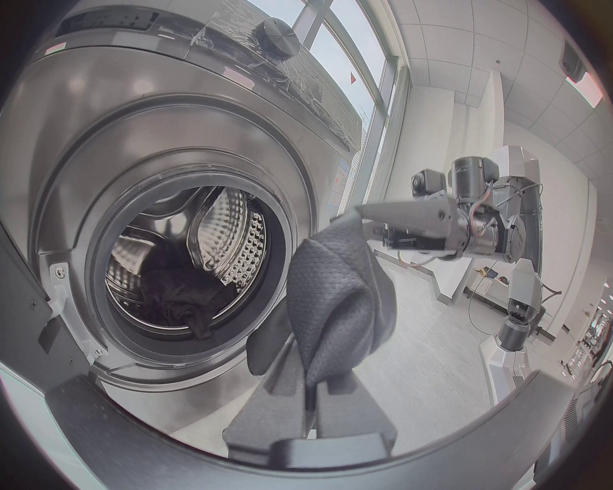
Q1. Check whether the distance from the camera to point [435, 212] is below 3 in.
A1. No.

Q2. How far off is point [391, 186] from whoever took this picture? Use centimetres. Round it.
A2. 213 cm.

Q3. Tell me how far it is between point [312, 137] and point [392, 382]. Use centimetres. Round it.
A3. 91 cm.

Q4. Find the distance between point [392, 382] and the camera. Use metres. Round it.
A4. 0.55 m.

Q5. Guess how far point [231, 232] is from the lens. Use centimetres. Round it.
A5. 55 cm.

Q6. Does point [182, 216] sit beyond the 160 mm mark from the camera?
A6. Yes.

